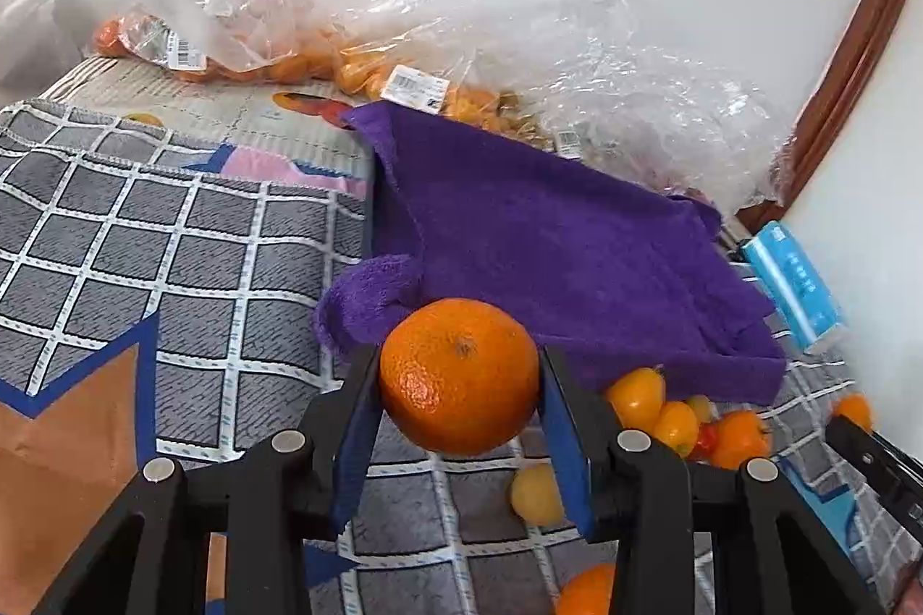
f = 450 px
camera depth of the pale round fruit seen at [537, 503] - 152 mm
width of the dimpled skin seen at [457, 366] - 38 mm
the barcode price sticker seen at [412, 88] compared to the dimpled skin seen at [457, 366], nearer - The dimpled skin
